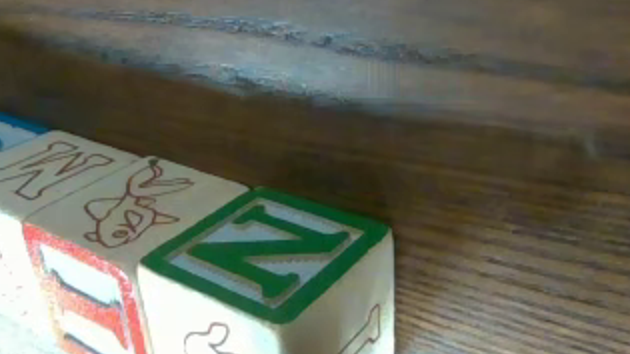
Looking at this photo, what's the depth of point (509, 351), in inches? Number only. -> 4.1
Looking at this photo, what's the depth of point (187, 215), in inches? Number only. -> 4.5
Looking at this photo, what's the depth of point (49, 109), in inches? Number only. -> 6.1
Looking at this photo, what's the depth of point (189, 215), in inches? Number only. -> 4.5
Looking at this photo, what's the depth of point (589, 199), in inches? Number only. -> 3.3
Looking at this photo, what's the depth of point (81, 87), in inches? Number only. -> 5.7
